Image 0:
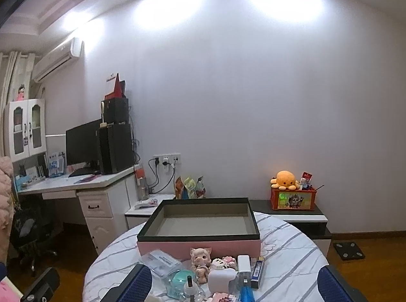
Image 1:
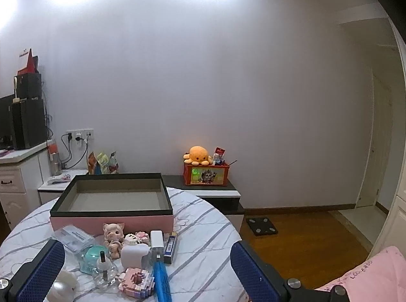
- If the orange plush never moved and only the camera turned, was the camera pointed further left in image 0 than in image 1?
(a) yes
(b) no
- a
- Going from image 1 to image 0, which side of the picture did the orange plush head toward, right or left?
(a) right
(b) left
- a
